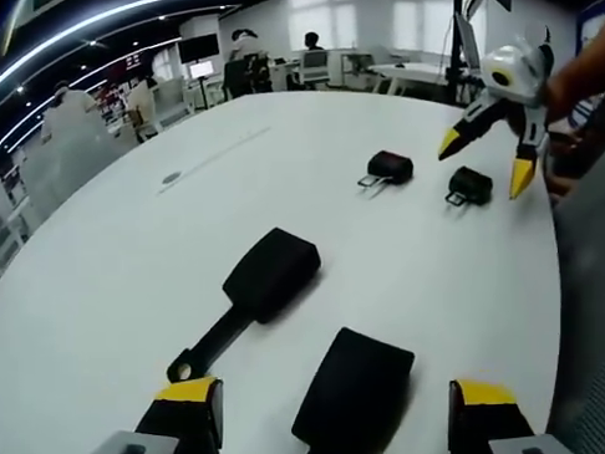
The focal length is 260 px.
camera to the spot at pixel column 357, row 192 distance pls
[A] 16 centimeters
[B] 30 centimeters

[B]

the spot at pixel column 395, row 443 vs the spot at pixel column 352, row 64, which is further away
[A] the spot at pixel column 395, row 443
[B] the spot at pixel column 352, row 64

[B]

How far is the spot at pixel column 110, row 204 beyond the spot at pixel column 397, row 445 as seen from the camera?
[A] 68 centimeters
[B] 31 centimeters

[B]

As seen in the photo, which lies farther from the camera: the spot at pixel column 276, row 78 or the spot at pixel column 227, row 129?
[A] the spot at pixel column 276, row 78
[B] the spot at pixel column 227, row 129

[A]

